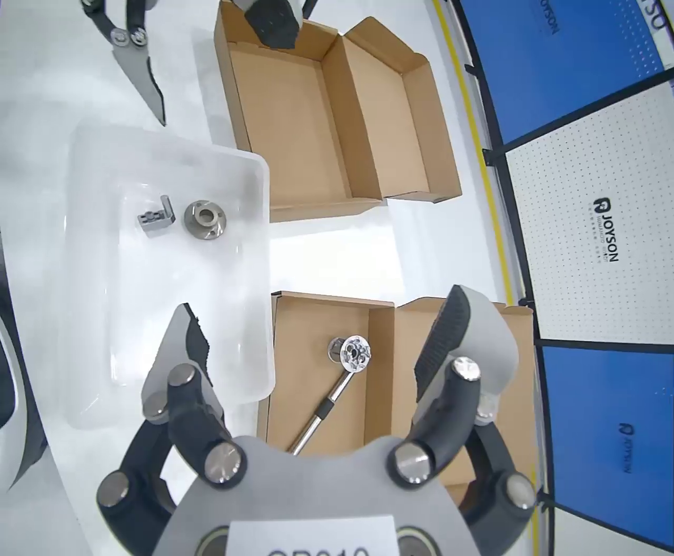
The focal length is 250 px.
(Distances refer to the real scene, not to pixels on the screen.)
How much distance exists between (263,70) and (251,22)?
0.295 meters

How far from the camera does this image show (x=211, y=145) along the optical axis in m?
0.294

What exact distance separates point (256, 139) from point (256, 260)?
211 mm

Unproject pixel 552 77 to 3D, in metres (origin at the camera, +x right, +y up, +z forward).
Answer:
(1.361, 1.196, 1.341)

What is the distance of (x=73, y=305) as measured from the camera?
28.3 cm

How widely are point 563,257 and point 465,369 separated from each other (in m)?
2.157

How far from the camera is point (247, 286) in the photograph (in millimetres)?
378

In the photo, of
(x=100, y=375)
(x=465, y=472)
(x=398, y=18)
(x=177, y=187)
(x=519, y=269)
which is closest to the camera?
(x=100, y=375)

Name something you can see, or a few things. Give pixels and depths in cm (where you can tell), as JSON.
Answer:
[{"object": "flanged metal bushing", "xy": [204, 220], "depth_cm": 35.3}, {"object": "clear plastic bin", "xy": [157, 296]}, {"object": "small L-bracket", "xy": [154, 218], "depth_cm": 31.9}]

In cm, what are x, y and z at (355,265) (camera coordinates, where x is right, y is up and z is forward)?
(5.3, 1.7, 48.1)

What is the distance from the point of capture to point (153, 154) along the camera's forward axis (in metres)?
0.299

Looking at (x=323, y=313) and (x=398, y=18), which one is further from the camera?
(x=398, y=18)

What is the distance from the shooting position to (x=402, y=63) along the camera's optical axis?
0.526 meters

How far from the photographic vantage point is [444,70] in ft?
5.394

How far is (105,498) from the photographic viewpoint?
58 mm

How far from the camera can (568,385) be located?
1.676 m

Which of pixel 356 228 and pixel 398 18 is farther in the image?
pixel 398 18

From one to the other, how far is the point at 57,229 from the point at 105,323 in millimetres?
125
